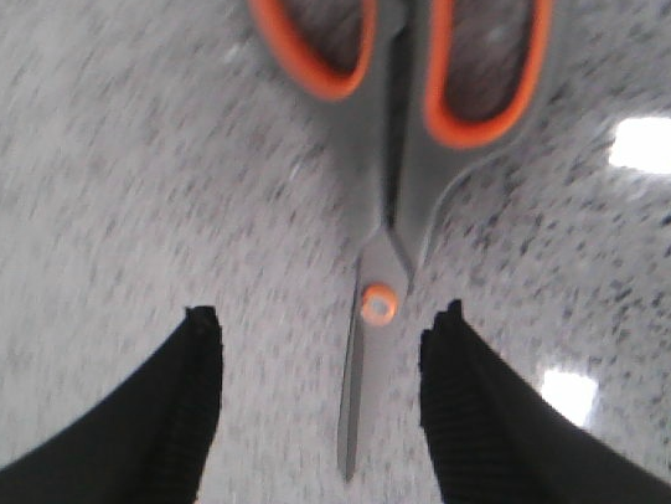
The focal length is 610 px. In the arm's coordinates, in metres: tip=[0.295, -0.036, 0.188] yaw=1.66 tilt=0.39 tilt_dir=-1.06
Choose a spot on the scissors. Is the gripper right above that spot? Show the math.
Scissors: pixel (404, 96)
Going straight down, the gripper lands at: (395, 213)
Offset right in the picture ~ -0.001 m
Offset up in the picture ~ 0.031 m
Picture right, in the arm's axes = (cos(yaw), sin(yaw)) = (cos(1.66), sin(1.66)) = (-0.089, 0.996)
Picture up, in the arm's axes = (-sin(yaw), cos(yaw)) = (-0.996, -0.089)
Move = offset right * picture right + offset up * picture up = -0.001 * (-0.089, 0.996) + 0.031 * (-0.996, -0.089) = (-0.031, -0.004) m
Goal = tip + move = (0.295, -0.036) + (-0.031, -0.004) = (0.264, -0.040) m
Distance to move = sqrt((-0.031)**2 + (-0.004)**2) = 0.031 m
Lined up (within 0.02 m)? 0.031 >= 0.02, so no
